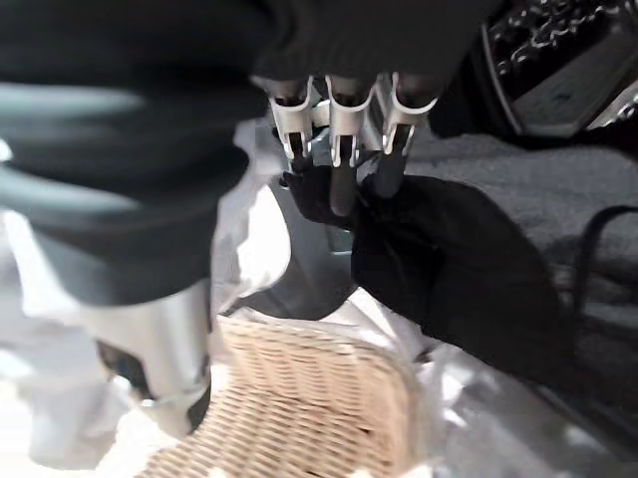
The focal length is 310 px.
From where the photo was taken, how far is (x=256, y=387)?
1.027ft

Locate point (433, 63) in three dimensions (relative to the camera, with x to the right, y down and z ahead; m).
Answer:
(0.027, -0.040, 0.067)

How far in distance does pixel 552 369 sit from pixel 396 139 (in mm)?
120

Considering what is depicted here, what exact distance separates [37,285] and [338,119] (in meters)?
0.104

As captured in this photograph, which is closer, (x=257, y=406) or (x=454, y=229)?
(x=454, y=229)

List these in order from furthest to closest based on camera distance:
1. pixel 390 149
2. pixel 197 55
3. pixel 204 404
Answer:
pixel 390 149 → pixel 204 404 → pixel 197 55

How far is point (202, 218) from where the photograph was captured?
63 millimetres

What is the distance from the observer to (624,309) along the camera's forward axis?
126 mm

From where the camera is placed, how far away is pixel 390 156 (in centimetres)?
12.9

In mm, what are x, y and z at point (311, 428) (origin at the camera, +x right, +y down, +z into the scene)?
(7, 154, 279)

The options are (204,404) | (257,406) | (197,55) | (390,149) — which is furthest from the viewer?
(257,406)

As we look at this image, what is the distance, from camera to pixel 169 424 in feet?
0.286

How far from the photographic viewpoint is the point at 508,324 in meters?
0.141

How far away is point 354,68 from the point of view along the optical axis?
0.065 meters

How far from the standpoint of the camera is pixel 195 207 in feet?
0.195

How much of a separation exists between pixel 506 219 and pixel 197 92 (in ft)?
0.483

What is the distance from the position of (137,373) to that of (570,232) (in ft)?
0.570

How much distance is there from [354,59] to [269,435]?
0.304 m

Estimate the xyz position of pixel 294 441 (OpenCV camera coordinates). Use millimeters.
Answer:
(-8, 164, 276)

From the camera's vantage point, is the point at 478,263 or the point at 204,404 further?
the point at 478,263

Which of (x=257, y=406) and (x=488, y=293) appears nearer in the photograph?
(x=488, y=293)

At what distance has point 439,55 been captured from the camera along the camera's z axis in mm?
65
